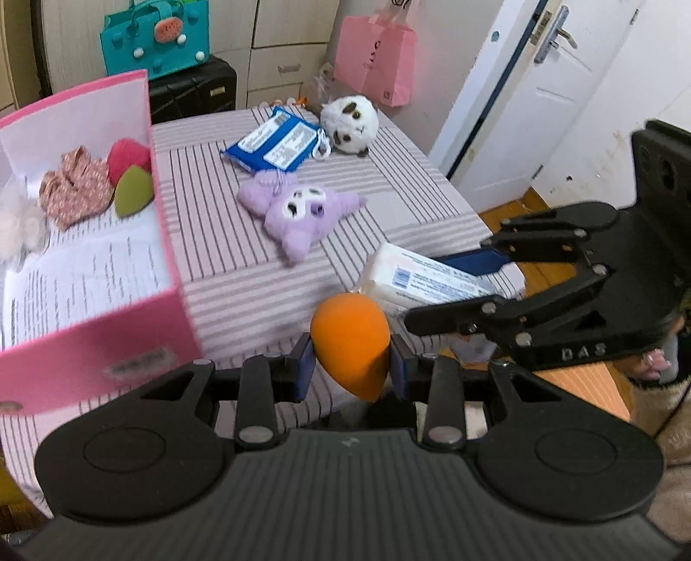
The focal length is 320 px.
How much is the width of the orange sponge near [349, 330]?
1.3 in
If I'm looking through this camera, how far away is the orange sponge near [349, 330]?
5.4 in
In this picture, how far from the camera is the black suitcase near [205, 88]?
28.1 in
